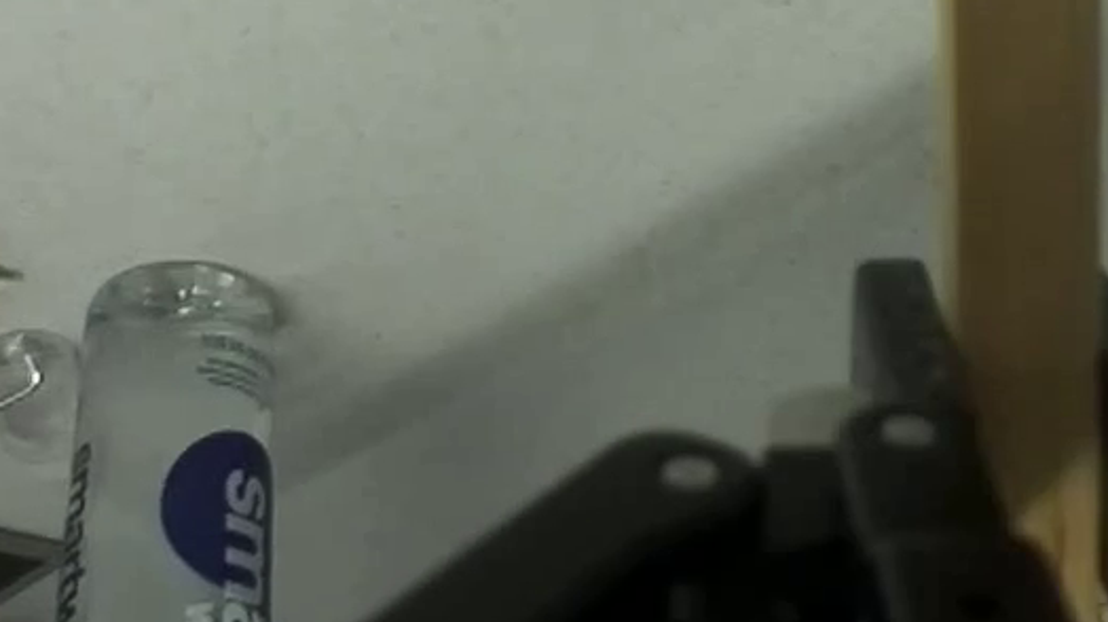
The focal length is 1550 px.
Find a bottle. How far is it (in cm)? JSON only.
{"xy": [172, 561], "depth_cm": 53.3}
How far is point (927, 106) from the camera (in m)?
0.573
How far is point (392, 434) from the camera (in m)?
0.725
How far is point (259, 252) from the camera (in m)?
0.607
